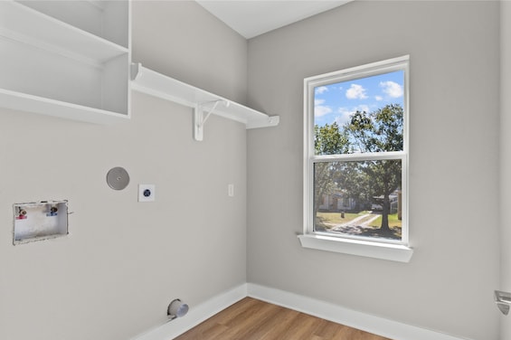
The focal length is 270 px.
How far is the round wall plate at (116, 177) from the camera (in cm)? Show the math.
Opposite edges: (105, 178), (130, 178)
Actual size: about 15.7 cm
Size in pixels = 130 - 105 = 25 px
Depth = focal length * actual size / size in pixels = 270 * 15.7 / 25 = 169.6 cm
